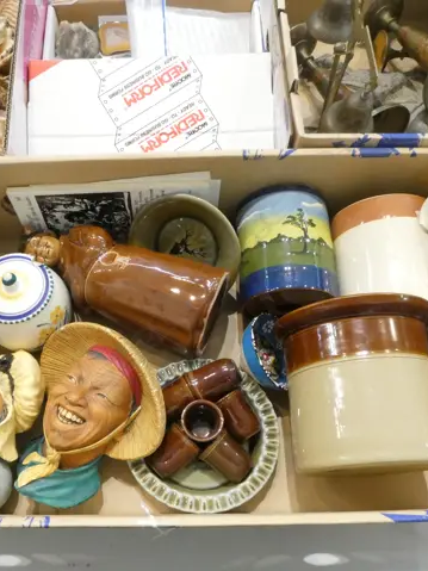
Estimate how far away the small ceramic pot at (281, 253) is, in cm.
55.5
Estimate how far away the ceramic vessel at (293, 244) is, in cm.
55.5
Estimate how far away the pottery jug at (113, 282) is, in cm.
55.7
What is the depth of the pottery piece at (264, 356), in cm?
53.0
